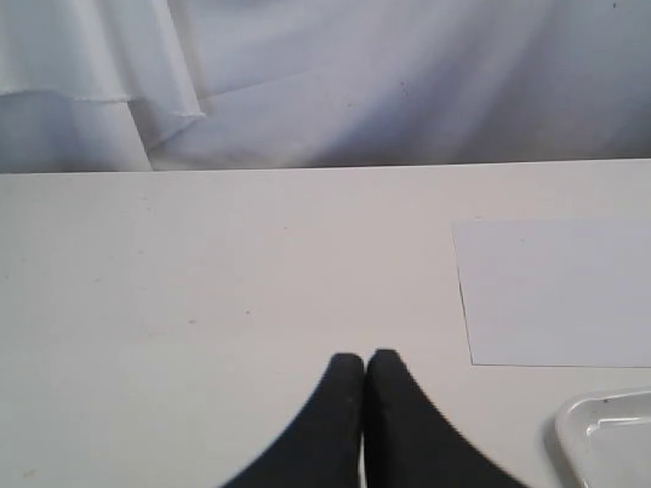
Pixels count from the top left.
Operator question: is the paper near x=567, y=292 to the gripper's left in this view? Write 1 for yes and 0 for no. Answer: 0
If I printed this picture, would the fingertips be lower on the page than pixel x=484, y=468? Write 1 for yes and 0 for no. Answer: 0.
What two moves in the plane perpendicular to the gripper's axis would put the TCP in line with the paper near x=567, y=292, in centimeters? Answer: It's 17.0 centimeters right and 12.7 centimeters down.
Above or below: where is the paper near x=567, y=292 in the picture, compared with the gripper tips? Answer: In the picture, the paper near x=567, y=292 is above the gripper tips.
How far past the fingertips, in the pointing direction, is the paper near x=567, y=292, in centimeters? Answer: Something like 35.2 centimeters.
